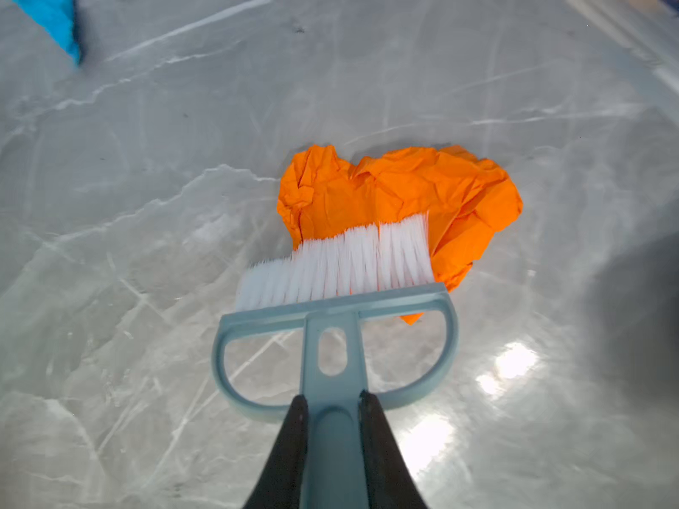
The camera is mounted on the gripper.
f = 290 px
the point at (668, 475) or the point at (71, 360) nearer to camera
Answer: point at (668, 475)
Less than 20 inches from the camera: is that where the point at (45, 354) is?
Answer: Yes.
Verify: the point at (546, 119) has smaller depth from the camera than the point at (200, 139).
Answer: Yes.
